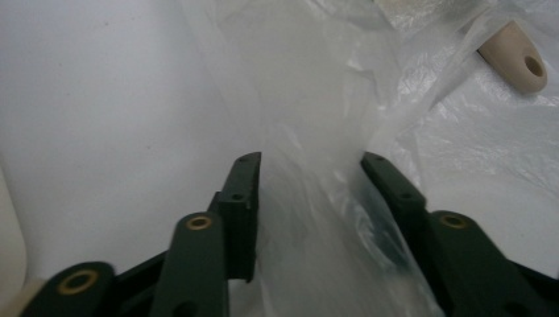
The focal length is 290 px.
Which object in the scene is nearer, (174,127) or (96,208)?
(96,208)

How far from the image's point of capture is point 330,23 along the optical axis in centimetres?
17.4

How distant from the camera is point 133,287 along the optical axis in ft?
0.203

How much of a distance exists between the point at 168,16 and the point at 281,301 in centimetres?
16.9

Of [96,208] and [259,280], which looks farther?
[96,208]

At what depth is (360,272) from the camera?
85 mm

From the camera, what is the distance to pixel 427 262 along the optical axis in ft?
0.217

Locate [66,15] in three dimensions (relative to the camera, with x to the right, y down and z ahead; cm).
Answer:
(-12.5, -8.4, 16.6)

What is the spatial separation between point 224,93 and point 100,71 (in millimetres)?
66

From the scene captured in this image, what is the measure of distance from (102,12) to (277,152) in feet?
0.482

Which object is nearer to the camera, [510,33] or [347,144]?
[347,144]

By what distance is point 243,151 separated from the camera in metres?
0.117

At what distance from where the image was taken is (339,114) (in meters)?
0.127

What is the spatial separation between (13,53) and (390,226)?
0.652 feet

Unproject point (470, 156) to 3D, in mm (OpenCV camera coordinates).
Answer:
(77, -1, 115)

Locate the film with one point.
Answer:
(317, 198)

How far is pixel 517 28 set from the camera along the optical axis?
0.168 m

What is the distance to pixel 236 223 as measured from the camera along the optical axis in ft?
0.236
